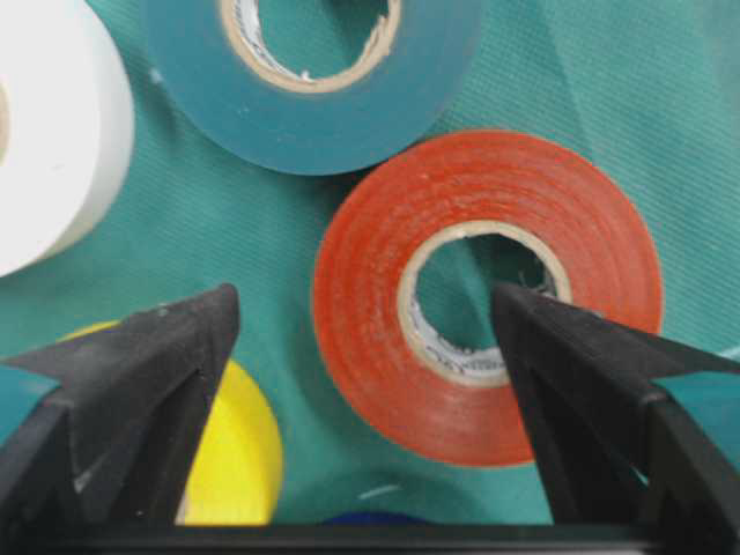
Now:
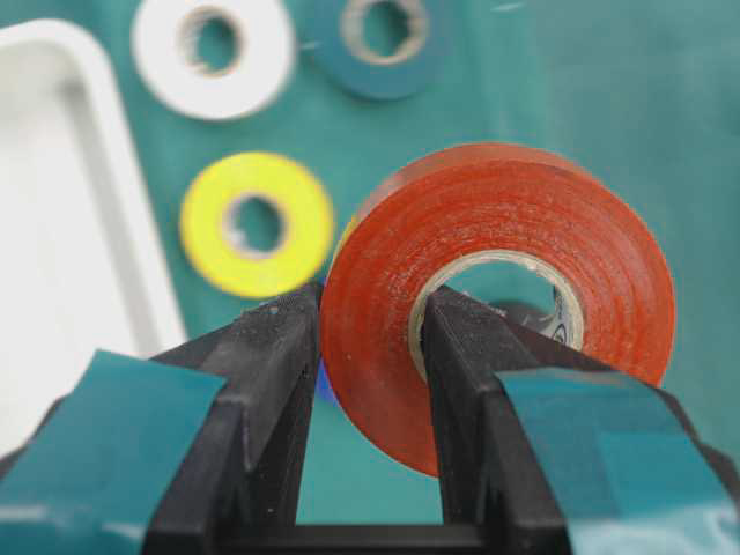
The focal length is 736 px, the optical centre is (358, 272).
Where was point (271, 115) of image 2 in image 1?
[108, 238]
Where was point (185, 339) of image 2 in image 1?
moved
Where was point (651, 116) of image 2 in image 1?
out of view
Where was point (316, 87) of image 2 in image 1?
[187, 163]
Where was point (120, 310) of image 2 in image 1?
out of view
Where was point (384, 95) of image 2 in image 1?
[329, 168]
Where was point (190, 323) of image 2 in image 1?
moved
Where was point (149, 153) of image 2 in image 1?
out of view
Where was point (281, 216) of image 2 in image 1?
hidden
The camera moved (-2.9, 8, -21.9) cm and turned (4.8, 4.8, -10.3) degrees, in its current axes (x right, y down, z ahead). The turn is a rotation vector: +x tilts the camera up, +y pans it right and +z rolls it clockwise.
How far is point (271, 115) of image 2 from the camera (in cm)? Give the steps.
In image 1: (108, 238)
Lens distortion: small
Corrected for the turn = (108, 238) rotated by (-4.8, -4.8, 10.3) degrees = (43, 248)
Disparity in x = 43 − 271 = -228 px
Pixels from centre = 43 − 358 = -315 px
Depth = (focal length × move right − pixels from centre × move ahead) ÷ disparity = (736 × (-2.9) − (-315) × (-21.9)) ÷ (-228) = (-2134.4 − 6898.5) ÷ (-228) = -9032.9 ÷ (-228) = 39.6 cm
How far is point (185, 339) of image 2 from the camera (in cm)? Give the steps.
In image 1: it moved, so can't triangulate
Depth ≈ 13.8 cm
